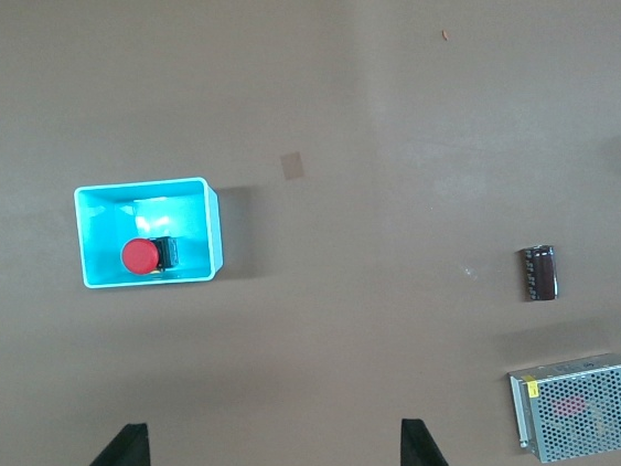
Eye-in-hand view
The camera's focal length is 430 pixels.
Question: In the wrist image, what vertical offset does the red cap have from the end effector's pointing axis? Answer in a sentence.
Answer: Viewed through the wrist-mounted camera, the red cap is displaced vertically from the gripper's boresight by 2.1 in up.

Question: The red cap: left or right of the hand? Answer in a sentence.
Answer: In this image, the red cap sits on the gripper's left.

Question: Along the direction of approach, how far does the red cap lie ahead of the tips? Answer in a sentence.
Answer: The remaining forward travel before the fingers are even with the red cap is 11.2 in.

